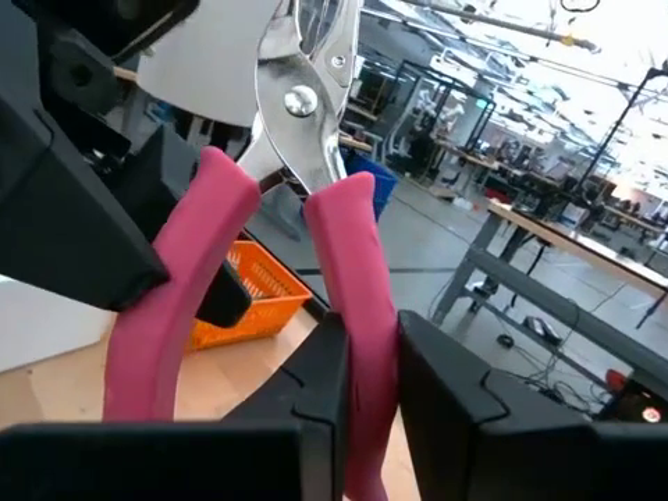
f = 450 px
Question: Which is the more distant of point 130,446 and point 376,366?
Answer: Point 376,366

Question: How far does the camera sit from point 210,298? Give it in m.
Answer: 0.129 m

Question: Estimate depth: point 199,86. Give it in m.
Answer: 0.469 m

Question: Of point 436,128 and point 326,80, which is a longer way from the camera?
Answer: Point 436,128

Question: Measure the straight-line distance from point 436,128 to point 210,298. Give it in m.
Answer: 5.580 m

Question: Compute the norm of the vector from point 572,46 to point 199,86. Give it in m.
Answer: 4.938 m

